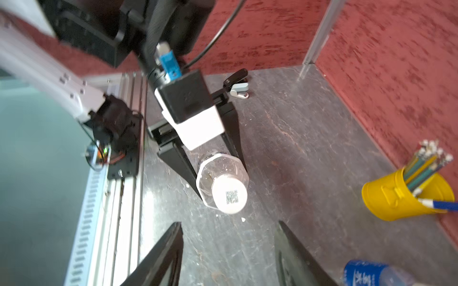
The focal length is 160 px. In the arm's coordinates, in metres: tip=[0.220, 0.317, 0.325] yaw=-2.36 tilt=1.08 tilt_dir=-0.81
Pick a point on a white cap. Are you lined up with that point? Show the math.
White cap: pixel (230, 193)
Spot straight below the gripper: (219, 253)
Error right in the picture ~ 0.003 m
Error up in the picture ~ 0.032 m
Picture right, in the arm's axes = (cos(yaw), sin(yaw)) = (cos(-2.36), sin(-2.36)) = (-0.710, -0.704)
Picture up, in the arm's axes = (-sin(yaw), cos(yaw)) = (0.704, -0.710)
Move = error right * picture right + error up * picture up = 0.003 * (-0.710, -0.704) + 0.032 * (0.704, -0.710) = (0.020, -0.025) m
Goal = tip + move = (0.220, 0.317) + (0.020, -0.025) = (0.240, 0.292) m
Length of the move = sqrt(0.020**2 + (-0.025)**2) = 0.032 m
Lined up (within 0.02 m)? 0.032 >= 0.02, so no
